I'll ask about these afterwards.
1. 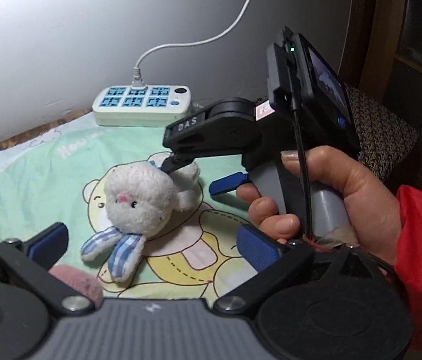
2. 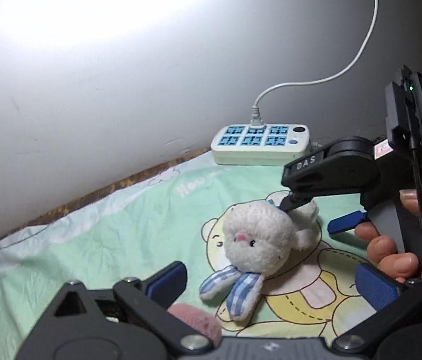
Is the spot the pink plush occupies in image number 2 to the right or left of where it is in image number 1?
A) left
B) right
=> B
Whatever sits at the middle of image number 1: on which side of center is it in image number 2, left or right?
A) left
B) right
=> B
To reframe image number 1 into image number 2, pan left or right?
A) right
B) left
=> B
